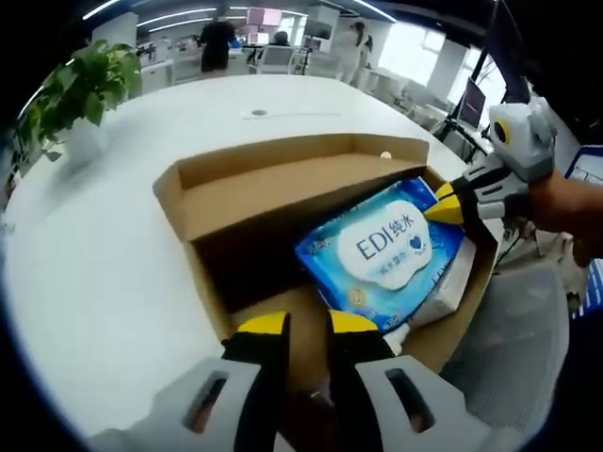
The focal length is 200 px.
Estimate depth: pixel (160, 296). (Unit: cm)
Maybe 15.1 cm.
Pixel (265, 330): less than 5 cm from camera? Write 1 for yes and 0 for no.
0
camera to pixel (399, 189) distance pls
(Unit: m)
Maybe 0.209 m.
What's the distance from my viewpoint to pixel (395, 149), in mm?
It's about 281 mm away.
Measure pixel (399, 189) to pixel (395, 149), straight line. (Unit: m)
I'd say 0.113 m.
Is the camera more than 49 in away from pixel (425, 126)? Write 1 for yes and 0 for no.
1
